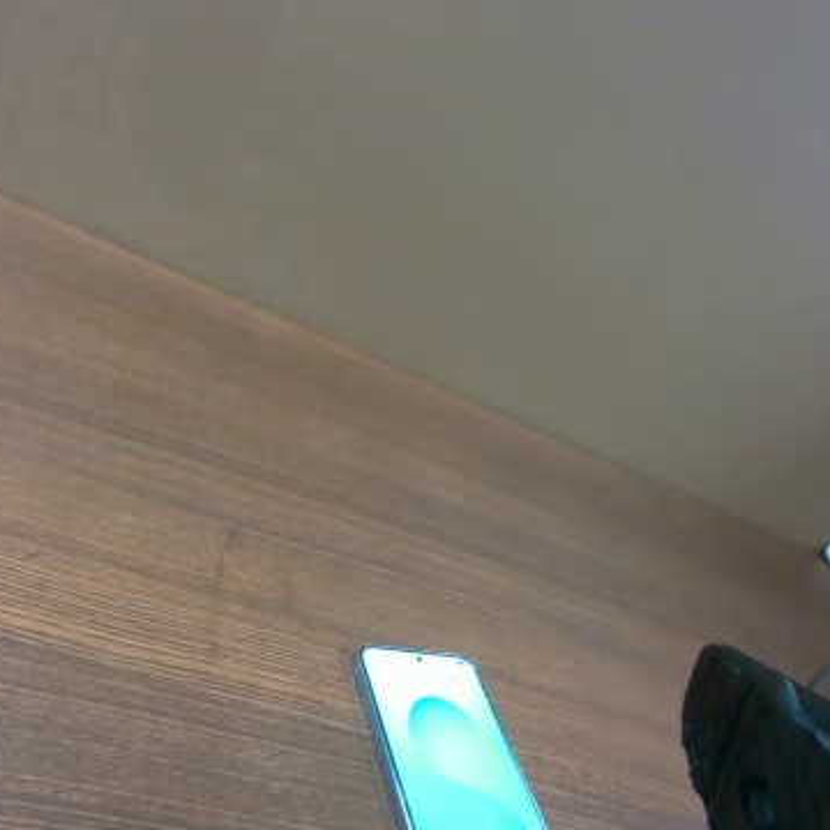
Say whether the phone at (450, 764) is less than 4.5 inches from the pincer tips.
No
